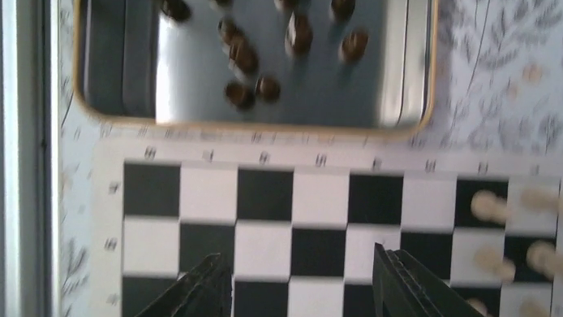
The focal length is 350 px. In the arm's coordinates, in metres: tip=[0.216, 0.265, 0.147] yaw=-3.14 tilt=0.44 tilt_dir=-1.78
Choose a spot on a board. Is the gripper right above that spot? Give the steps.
Board: pixel (291, 207)
Spot straight below the gripper: (291, 197)
Gap right in the picture ≈ 0.000 m
Gap up in the picture ≈ -0.007 m
Picture right, in the arm's axes = (cos(yaw), sin(yaw)) = (cos(-3.14), sin(-3.14)) = (-1.000, -0.002)
Picture up, in the arm's axes = (-sin(yaw), cos(yaw)) = (0.002, -1.000)
Move = gap right × picture right + gap up × picture up = 0.000 × (-1.000, -0.002) + (-0.007) × (0.002, -1.000) = (0.000, 0.007) m
Target = tip + move = (0.216, 0.265) + (0.000, 0.007) = (0.216, 0.272) m
Length of the move = √(0.000² + 0.007²) = 0.007 m
Lined up (within 0.02 m)? 0.007 < 0.02, so yes
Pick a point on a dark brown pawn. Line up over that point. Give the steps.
Dark brown pawn: pixel (344, 0)
Spot straight below the gripper: (291, 197)
Gap right in the picture ≈ 0.030 m
Gap up in the picture ≈ 0.118 m
Picture right, in the arm's axes = (cos(yaw), sin(yaw)) = (cos(-3.14), sin(-3.14)) = (-1.000, -0.002)
Picture up, in the arm's axes = (-sin(yaw), cos(yaw)) = (0.002, -1.000)
Move = gap right × picture right + gap up × picture up = 0.030 × (-1.000, -0.002) + 0.118 × (0.002, -1.000) = (-0.030, -0.118) m
Target = tip + move = (0.216, 0.265) + (-0.030, -0.118) = (0.186, 0.147) m
Length of the move = √((-0.030)² + (-0.118)²) = 0.122 m
Lined up before moving (within 0.02 m)? 0.122 ≥ 0.02, so no
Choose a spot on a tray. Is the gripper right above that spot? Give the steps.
Tray: pixel (155, 73)
Spot straight below the gripper: (291, 197)
Gap right in the picture ≈ -0.087 m
Gap up in the picture ≈ 0.081 m
Picture right, in the arm's axes = (cos(yaw), sin(yaw)) = (cos(-3.14), sin(-3.14)) = (-1.000, -0.002)
Picture up, in the arm's axes = (-sin(yaw), cos(yaw)) = (0.002, -1.000)
Move = gap right × picture right + gap up × picture up = -0.087 × (-1.000, -0.002) + 0.081 × (0.002, -1.000) = (0.087, -0.081) m
Target = tip + move = (0.216, 0.265) + (0.087, -0.081) = (0.303, 0.184) m
Length of the move = √(0.087² + (-0.081)²) = 0.119 m
Lined up (within 0.02 m)? 0.119 ≥ 0.02, so no
